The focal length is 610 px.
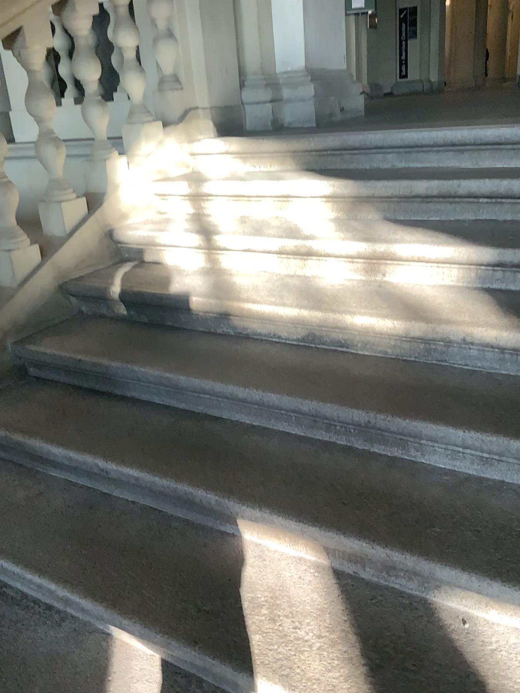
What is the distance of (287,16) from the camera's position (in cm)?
318

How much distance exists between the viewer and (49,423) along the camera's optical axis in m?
1.95

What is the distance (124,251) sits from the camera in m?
2.57

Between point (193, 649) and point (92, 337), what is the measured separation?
48.8 inches

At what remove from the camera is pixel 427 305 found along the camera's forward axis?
1.88 meters

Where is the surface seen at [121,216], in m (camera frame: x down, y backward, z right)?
(-0.58, -2.73, -0.62)

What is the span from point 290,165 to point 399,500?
1.72m

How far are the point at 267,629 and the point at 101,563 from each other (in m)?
0.47

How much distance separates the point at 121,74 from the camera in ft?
8.62

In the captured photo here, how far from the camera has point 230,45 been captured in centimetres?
306

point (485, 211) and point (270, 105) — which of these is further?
point (270, 105)

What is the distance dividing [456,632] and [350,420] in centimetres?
56

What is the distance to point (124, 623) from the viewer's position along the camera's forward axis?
4.54 feet

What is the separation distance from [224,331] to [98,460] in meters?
0.61

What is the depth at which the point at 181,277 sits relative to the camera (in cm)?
234

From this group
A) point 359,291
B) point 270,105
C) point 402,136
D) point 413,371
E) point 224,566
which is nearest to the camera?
point 224,566

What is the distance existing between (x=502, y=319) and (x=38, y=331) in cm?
164

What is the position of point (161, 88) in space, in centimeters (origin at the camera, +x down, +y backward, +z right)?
(-122, -287, -46)

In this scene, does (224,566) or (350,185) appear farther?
(350,185)

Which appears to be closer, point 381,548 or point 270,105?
point 381,548

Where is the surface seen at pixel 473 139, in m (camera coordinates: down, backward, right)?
(-0.81, -2.37, 0.83)

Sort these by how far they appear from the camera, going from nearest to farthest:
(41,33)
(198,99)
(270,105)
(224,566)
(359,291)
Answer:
(224,566), (359,291), (41,33), (198,99), (270,105)

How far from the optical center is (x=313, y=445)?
170 cm
